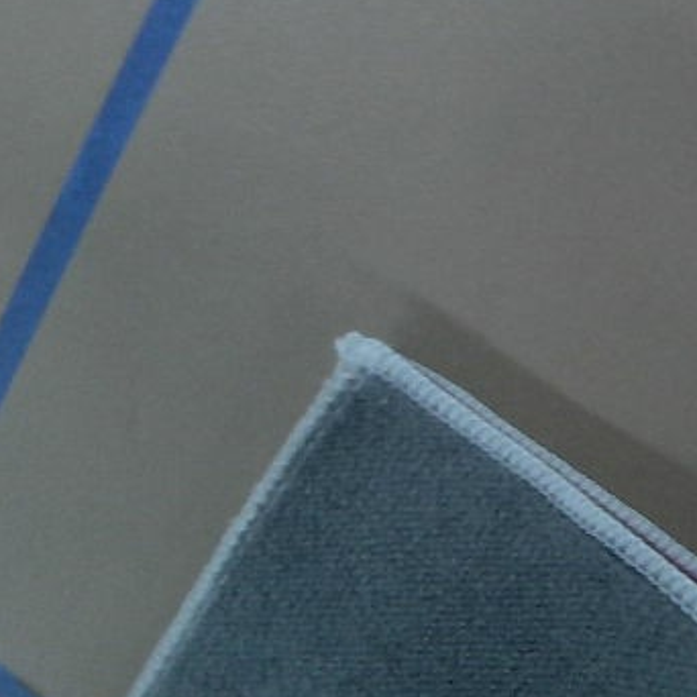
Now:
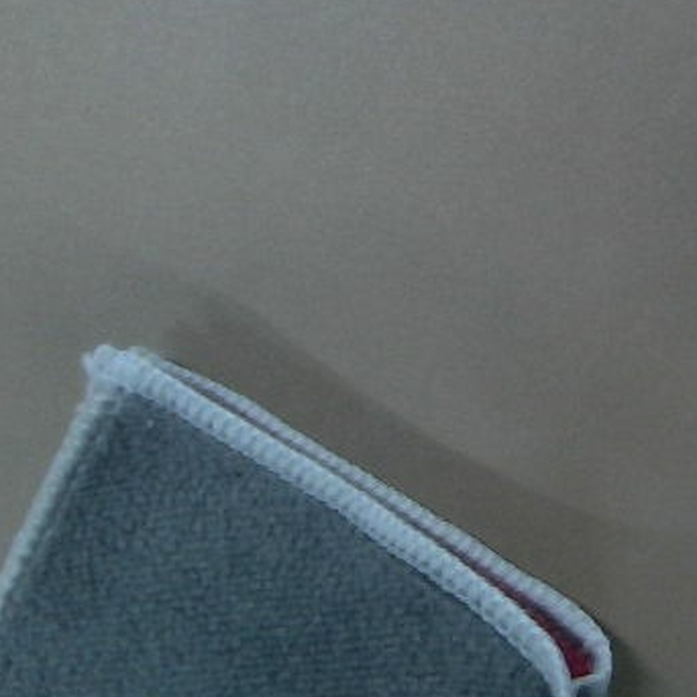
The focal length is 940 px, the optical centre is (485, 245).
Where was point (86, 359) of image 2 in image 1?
[337, 342]
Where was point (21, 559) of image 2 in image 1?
[257, 506]
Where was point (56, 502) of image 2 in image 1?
[299, 466]
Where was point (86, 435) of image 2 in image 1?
[328, 405]
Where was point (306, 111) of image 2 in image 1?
[558, 162]
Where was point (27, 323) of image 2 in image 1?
[284, 311]
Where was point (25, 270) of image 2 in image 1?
[287, 265]
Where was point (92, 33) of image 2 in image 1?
[372, 70]
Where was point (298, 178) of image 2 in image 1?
[543, 219]
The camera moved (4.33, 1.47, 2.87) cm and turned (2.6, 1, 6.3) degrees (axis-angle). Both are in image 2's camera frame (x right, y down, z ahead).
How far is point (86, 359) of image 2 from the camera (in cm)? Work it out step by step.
Match in image 1: (337, 342)
Lens distortion: small
Without the rotation = (337, 342) rotated by (-2.6, -1, -6.3) degrees = (333, 402)
Shift in x = 333 - 86 = 247 px
Pixels from centre = 333 - 485 = -152 px
Depth = (focal length · move right - pixels from centre · move ahead) / shift = (940 · 4.33 - (-152) · 2.87) / 247 = (4070.2 - (-436.24)) / 247 = 4506.44 / 247 = 18.2 cm
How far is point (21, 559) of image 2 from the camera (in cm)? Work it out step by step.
Match in image 1: (257, 506)
Lens distortion: small
Without the rotation = (257, 506) rotated by (-2.6, -1, -6.3) degrees = (269, 579)
Shift in x = 269 - 21 = 248 px
Pixels from centre = 269 - 485 = -216 px
Depth = (focal length · move right - pixels from centre · move ahead) / shift = (940 · 4.33 - (-216) · 2.87) / 248 = (4070.2 - (-619.92)) / 248 = 4690.12 / 248 = 18.9 cm
